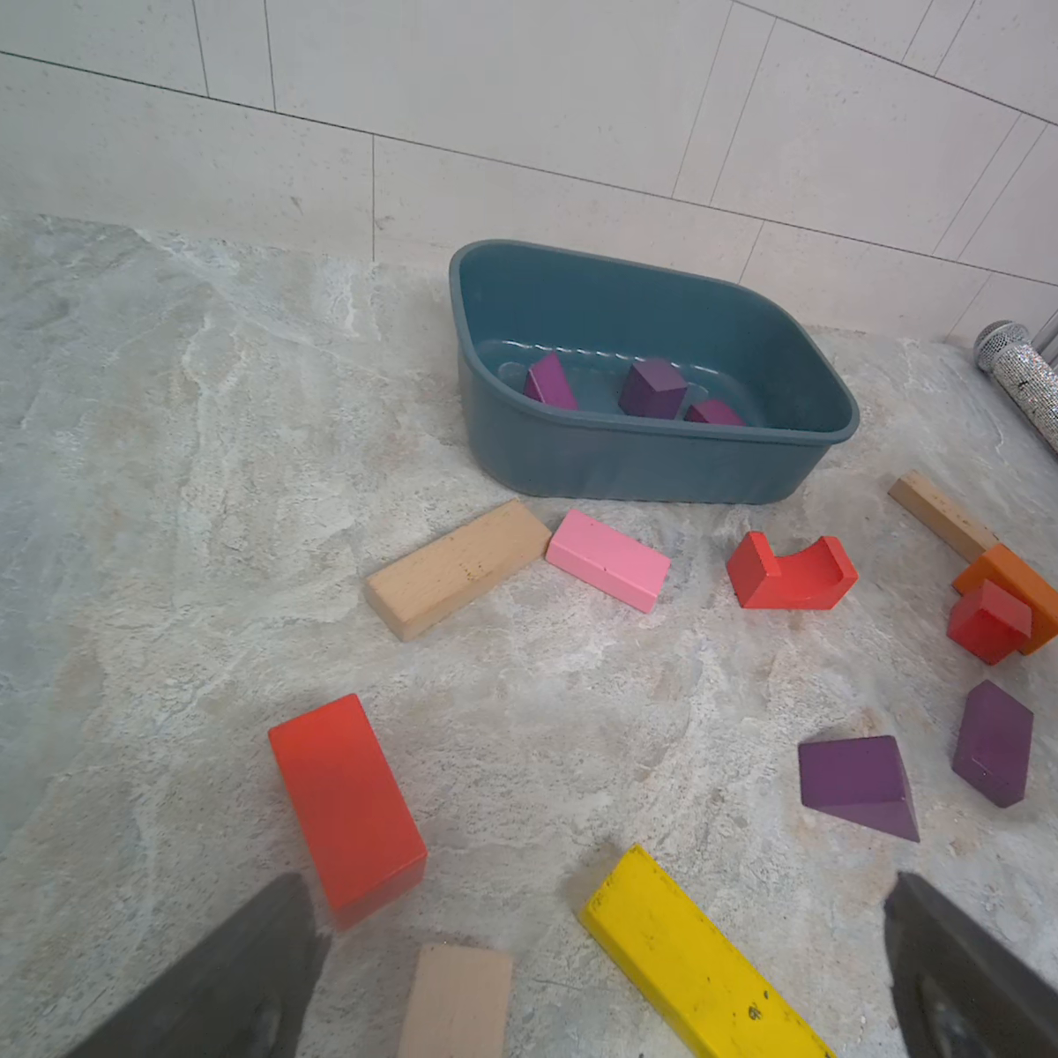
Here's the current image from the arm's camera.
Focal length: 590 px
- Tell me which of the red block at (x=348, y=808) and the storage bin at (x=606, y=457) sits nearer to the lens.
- That would be the red block.
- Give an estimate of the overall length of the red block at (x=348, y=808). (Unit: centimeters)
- 6.5 cm.
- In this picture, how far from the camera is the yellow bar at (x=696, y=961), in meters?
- 0.205 m from the camera.
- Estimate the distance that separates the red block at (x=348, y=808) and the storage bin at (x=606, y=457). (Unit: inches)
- It comes to 7.7 in.
